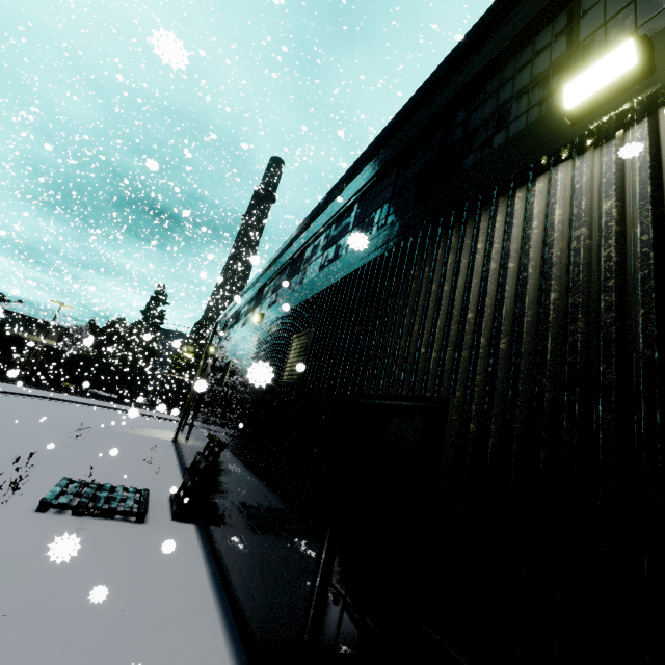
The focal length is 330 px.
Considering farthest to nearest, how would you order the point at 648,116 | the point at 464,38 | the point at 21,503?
1. the point at 21,503
2. the point at 464,38
3. the point at 648,116

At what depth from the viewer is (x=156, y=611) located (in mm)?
4422

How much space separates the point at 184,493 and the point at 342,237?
7570mm

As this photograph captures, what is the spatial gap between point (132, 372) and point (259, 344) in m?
43.1

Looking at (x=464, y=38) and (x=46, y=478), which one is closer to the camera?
(x=464, y=38)

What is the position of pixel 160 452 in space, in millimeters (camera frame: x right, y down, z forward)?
(-8073, 5634, 15609)

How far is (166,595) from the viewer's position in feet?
15.8

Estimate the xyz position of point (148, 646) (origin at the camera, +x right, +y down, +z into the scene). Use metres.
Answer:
(-2.09, 3.57, 3.77)

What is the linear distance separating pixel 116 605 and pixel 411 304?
538 centimetres

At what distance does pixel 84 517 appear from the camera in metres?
6.70

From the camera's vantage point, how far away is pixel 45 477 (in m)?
8.42

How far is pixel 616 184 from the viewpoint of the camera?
6.77 ft

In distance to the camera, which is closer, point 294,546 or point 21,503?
point 294,546

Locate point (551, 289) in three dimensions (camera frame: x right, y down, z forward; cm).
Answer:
(145, -29, 221)

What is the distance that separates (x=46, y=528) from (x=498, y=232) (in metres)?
8.37

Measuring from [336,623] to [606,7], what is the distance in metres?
5.92

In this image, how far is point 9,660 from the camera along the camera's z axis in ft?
10.5

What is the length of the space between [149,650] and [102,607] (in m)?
1.02

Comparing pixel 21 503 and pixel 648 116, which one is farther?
pixel 21 503

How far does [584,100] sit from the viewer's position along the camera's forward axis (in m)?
2.35

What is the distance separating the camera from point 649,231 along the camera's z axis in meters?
1.82

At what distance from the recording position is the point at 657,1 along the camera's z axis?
2418 millimetres

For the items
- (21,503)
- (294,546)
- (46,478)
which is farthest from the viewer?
(46,478)
